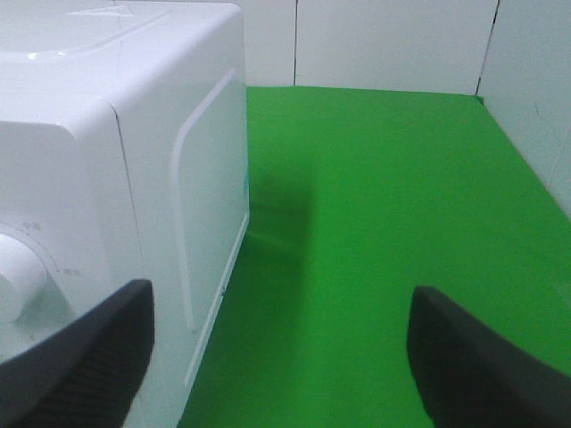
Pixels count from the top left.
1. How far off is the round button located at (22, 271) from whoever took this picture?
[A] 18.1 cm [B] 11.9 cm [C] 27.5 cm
[A]
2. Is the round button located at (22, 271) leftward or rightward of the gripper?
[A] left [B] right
[A]
